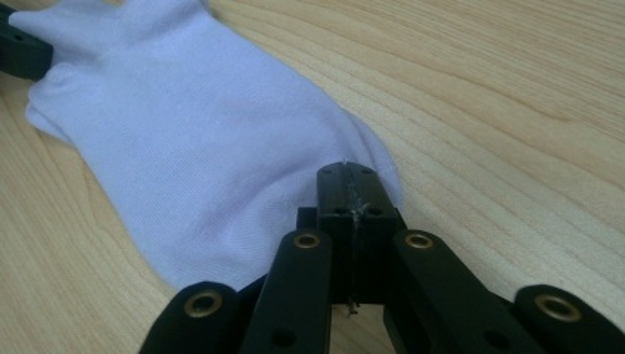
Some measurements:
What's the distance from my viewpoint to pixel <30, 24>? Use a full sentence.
Pixel <30, 24> appears at a camera distance of 15.0 cm.

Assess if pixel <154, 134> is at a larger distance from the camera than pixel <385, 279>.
Yes.

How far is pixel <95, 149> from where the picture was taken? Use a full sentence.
Relative to the camera, pixel <95, 149> sits at a depth of 12.8 cm.

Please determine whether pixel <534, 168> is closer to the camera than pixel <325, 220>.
No.

